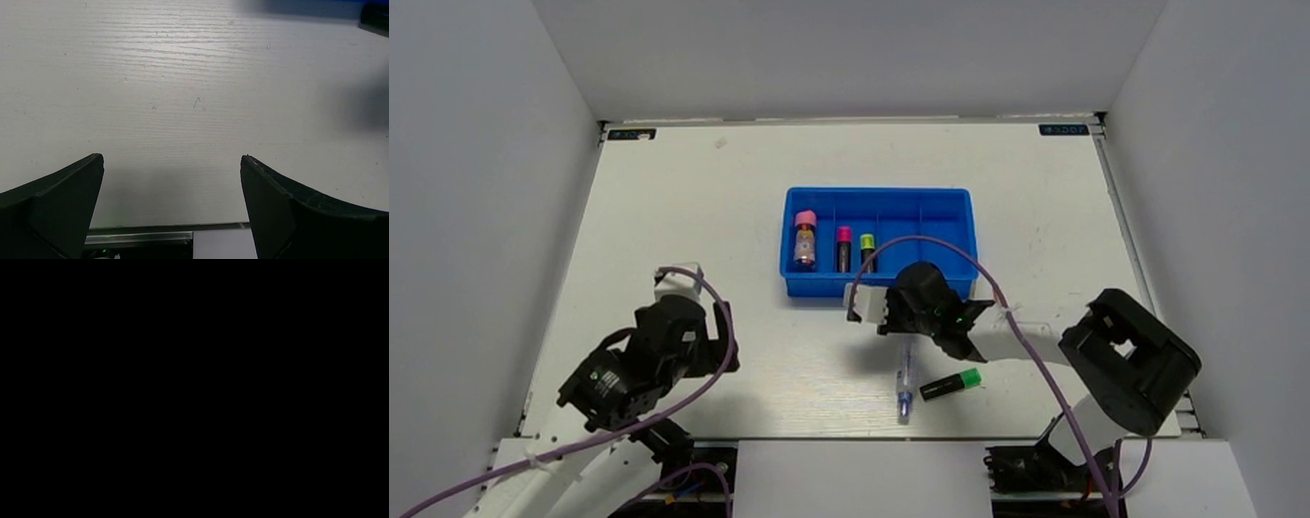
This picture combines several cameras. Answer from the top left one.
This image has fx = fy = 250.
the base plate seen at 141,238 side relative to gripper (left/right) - Left
